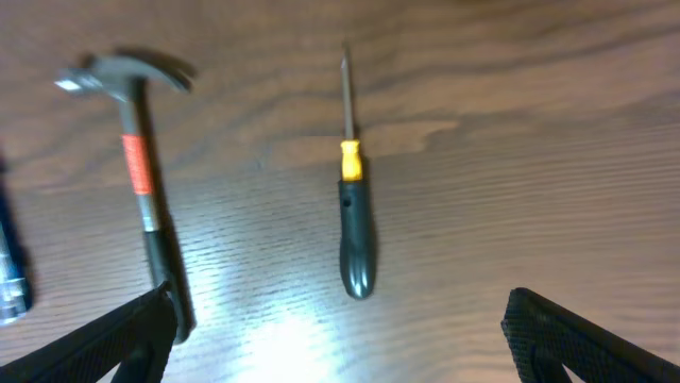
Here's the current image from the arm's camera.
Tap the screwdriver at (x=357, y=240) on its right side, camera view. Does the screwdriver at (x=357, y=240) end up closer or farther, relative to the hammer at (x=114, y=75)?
Closer.
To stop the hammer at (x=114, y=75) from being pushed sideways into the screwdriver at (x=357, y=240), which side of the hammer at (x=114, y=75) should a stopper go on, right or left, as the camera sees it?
Right.
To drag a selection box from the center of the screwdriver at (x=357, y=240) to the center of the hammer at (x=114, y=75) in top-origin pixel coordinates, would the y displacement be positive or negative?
Negative.
